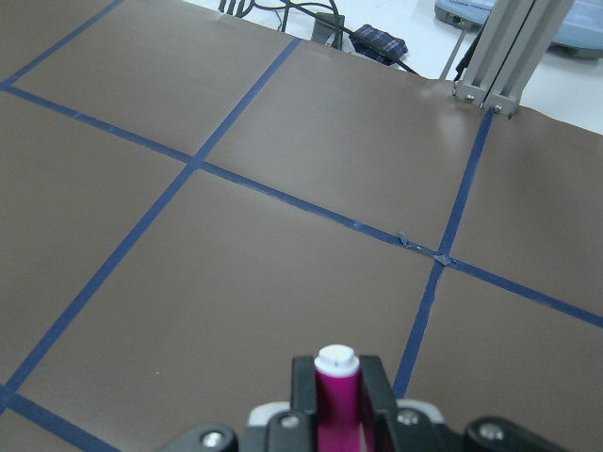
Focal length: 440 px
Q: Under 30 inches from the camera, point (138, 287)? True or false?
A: true
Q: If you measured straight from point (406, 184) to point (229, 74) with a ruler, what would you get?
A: about 9.4 inches
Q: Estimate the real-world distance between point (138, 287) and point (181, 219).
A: about 2.8 inches
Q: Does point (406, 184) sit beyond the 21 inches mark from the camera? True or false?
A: false
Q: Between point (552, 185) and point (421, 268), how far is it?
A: about 6.9 inches
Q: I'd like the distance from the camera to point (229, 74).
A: about 19.6 inches
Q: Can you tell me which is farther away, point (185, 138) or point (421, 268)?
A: point (185, 138)
